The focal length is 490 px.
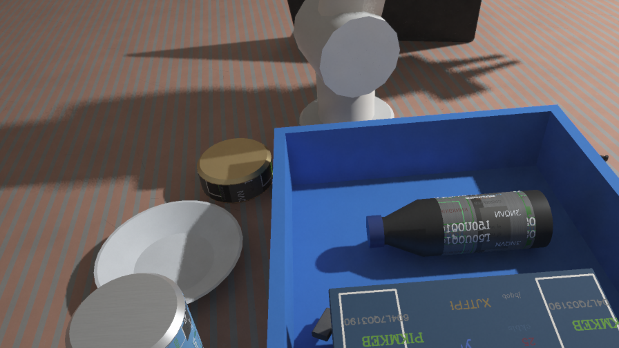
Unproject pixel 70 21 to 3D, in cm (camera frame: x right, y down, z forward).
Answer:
(-50.7, -32.3, 103.2)

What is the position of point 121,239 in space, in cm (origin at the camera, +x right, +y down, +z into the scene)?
(-18.9, 6.6, 48.9)

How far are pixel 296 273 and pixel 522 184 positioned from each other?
267 millimetres

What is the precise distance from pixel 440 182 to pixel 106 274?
0.355 m

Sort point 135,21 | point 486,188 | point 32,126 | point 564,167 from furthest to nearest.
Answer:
point 135,21 > point 32,126 > point 486,188 > point 564,167

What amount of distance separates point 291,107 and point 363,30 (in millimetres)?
225

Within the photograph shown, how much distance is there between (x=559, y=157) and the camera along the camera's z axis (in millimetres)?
496

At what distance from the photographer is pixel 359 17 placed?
0.482 meters

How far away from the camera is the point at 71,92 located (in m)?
0.780

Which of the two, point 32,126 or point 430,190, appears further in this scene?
point 32,126

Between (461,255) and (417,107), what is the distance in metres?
0.270

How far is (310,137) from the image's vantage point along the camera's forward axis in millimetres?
515

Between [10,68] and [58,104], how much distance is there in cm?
20.6

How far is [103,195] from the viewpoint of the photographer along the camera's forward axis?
572 mm

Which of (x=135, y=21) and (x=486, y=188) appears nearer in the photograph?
(x=486, y=188)

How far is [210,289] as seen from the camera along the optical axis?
1.397ft

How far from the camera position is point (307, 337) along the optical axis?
1.324 feet

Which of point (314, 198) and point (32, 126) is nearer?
point (314, 198)

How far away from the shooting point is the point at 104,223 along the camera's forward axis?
53.5 centimetres

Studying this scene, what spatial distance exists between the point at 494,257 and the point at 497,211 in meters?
0.052

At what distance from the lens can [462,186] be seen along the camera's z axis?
1.747 feet

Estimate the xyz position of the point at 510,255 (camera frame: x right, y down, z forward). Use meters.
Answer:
(0.187, 0.076, 0.454)

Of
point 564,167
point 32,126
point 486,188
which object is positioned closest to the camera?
point 564,167
